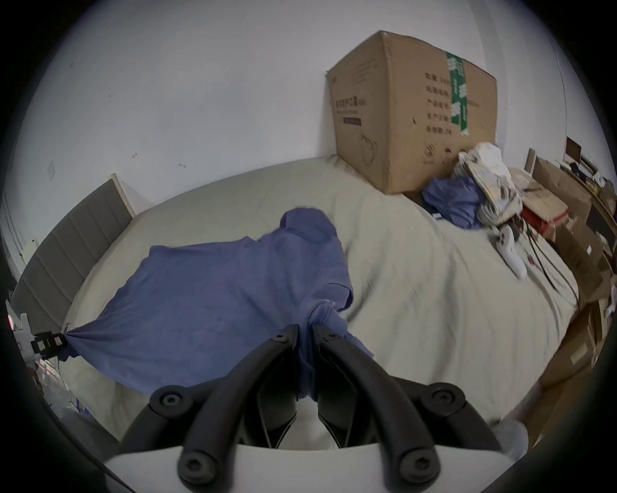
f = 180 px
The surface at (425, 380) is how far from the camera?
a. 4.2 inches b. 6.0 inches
b
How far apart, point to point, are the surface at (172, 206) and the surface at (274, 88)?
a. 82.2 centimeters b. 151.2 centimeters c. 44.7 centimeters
a
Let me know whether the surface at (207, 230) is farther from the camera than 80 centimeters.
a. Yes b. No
b
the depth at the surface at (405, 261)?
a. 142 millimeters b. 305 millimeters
b
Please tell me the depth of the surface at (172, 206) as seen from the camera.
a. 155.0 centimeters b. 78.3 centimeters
b
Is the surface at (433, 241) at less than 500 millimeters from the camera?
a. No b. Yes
b
